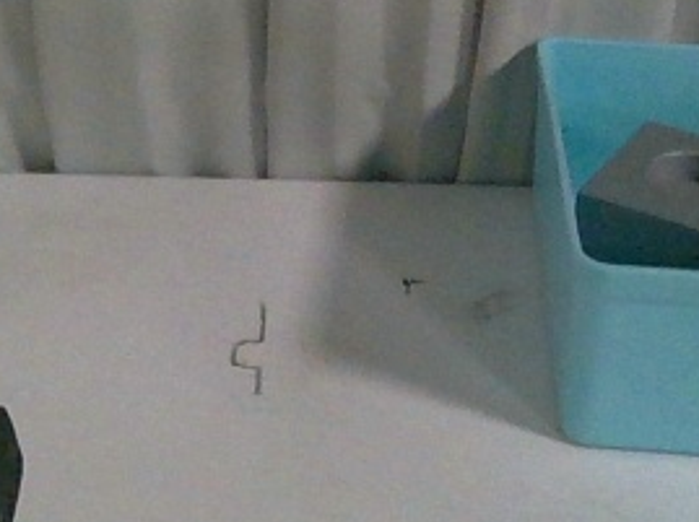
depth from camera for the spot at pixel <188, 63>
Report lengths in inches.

23.8 in

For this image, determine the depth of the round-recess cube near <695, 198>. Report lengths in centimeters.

49.4 cm

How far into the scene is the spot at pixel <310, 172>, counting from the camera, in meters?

0.655 m

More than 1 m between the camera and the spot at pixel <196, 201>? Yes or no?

No

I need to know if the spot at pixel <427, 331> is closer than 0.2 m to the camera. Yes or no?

No

